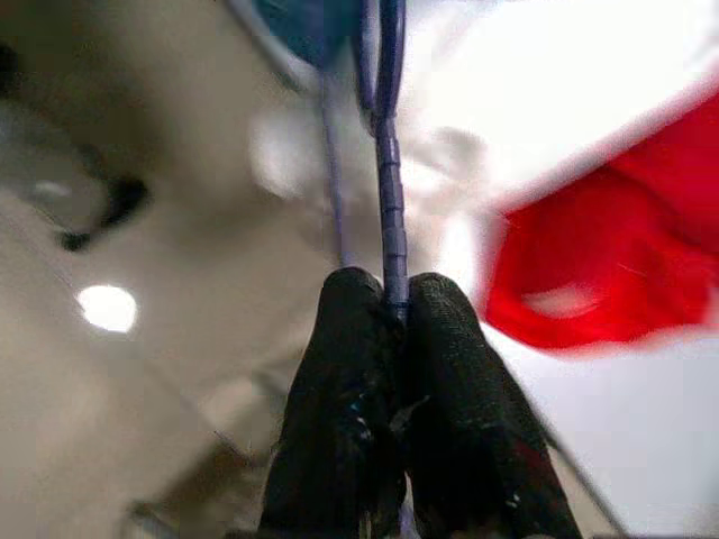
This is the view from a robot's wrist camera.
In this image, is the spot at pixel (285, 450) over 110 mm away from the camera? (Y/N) N
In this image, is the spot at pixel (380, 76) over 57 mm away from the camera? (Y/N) Y
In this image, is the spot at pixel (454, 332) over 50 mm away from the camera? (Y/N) Y
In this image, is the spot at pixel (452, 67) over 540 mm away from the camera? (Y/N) N
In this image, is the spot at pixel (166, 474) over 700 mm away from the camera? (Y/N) Y
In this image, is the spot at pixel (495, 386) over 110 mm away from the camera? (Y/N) N
